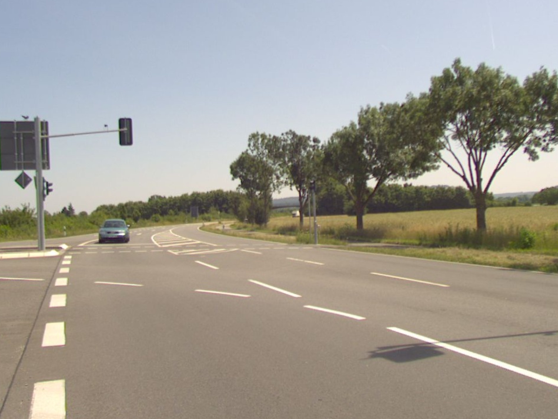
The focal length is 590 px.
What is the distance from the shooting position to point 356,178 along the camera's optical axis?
134ft

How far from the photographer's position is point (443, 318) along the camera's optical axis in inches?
333

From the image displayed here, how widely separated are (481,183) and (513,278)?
17.9 m

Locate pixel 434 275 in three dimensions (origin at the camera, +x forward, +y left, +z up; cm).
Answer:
(1514, -391, -163)

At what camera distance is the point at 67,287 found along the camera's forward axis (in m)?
12.8

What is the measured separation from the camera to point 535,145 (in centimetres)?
3239

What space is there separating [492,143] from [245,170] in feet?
147

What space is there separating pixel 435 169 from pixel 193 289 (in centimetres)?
3585

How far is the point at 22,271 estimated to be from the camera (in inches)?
684

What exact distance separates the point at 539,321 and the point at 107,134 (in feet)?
76.6

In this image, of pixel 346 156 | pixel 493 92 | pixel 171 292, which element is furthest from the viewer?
pixel 346 156

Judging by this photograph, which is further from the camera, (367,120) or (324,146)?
(324,146)

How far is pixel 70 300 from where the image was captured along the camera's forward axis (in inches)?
424

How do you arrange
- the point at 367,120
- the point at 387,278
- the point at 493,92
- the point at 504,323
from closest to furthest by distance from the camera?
the point at 504,323, the point at 387,278, the point at 493,92, the point at 367,120

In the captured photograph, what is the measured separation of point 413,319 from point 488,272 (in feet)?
28.1

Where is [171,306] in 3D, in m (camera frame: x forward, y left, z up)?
(9.91, 1.83, -1.61)

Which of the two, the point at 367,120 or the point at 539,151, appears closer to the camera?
the point at 539,151

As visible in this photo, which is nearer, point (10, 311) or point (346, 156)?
point (10, 311)

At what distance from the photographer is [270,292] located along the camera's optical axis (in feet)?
37.8

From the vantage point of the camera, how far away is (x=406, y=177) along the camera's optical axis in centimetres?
4225

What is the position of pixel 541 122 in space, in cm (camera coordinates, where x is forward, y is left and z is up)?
(2919, -1256, 406)

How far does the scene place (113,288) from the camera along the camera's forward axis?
1270 centimetres

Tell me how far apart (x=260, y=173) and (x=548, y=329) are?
225 ft
